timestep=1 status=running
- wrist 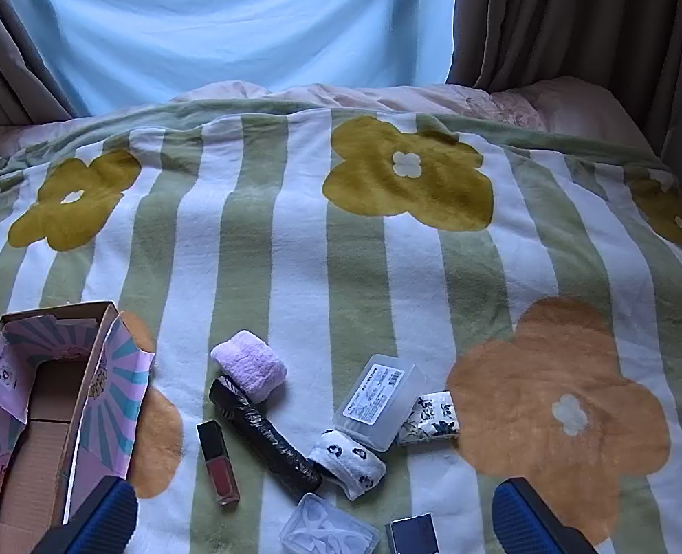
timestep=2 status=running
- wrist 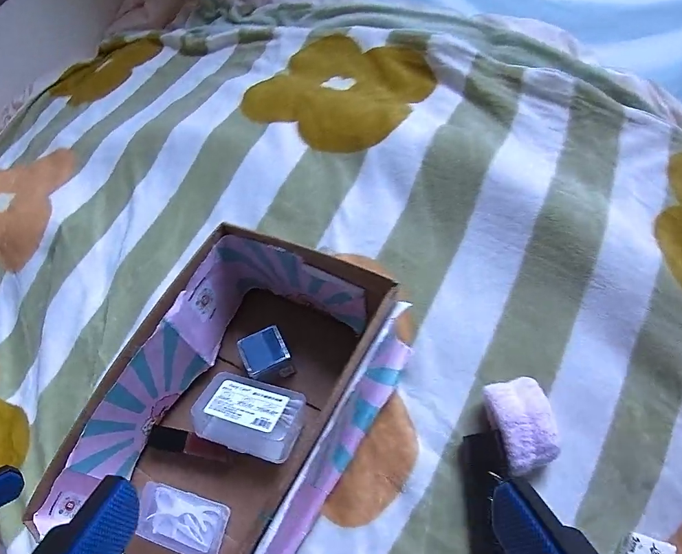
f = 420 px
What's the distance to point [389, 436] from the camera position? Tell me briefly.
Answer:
Depth: 331 millimetres.
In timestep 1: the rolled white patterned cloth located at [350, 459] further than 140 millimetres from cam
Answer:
Yes.
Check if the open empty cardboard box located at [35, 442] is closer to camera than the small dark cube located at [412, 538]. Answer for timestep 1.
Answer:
No.
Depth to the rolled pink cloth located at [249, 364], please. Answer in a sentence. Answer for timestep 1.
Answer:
It's about 400 millimetres away.
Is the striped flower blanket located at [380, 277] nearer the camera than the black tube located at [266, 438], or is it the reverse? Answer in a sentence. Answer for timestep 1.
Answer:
The black tube is nearer.
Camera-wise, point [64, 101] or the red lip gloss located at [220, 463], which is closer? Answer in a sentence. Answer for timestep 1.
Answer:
Pretty sure it's the red lip gloss located at [220, 463].
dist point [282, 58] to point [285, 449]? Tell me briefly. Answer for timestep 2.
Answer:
About 590 millimetres, straight-line.
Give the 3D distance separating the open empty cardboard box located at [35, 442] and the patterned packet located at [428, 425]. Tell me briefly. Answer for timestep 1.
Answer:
Best guess: 436 millimetres.
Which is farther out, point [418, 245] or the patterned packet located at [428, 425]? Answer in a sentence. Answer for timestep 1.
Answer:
My answer is point [418, 245].
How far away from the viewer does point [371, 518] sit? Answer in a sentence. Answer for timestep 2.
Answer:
The camera is 298 millimetres from point [371, 518].
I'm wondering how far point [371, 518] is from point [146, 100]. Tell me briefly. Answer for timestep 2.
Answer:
Close to 703 millimetres.
